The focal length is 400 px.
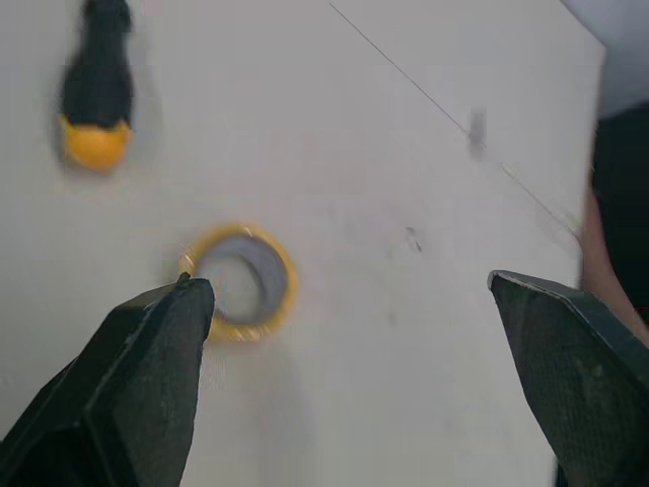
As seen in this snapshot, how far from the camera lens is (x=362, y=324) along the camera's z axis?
19.0 centimetres

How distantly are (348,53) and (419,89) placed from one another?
0.060 m

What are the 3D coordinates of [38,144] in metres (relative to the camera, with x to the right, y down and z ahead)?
(-0.110, -0.038, 0.152)

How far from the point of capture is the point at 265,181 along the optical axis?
19.3 cm

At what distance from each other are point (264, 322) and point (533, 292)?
106mm

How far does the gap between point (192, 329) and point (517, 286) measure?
0.072 meters

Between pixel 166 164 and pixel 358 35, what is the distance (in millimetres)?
180

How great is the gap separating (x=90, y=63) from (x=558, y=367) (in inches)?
7.36

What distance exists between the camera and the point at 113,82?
6.08 inches

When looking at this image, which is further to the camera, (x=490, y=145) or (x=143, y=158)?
(x=490, y=145)

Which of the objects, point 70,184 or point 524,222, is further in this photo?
point 524,222

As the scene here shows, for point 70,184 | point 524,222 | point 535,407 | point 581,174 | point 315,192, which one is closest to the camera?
point 535,407

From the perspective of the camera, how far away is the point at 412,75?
0.953 ft

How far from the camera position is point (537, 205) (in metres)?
0.309

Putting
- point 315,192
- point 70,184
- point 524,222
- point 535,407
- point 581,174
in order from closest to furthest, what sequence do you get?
point 535,407 < point 70,184 < point 315,192 < point 524,222 < point 581,174

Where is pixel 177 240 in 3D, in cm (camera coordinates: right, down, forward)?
(-5.9, -0.1, 16.1)

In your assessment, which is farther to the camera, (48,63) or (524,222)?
(524,222)

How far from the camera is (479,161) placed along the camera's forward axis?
29.1cm

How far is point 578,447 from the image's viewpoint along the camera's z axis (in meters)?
0.066

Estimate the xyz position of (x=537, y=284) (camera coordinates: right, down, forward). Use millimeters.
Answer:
(45, 9, 83)

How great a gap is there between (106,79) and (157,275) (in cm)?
7.9

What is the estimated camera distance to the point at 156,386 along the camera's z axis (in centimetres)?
6.5

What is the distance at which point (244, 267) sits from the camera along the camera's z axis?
16.7 cm
